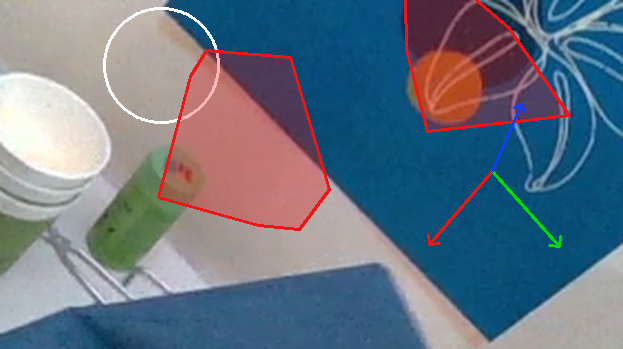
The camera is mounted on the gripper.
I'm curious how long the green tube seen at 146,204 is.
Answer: Around 11.8 cm, longest side.
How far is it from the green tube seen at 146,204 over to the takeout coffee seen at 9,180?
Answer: Around 15.2 cm, point to point.
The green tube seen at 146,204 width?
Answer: Probably around 4.6 cm.
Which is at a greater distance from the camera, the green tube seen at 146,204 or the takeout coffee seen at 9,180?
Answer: The green tube, it's more distant.
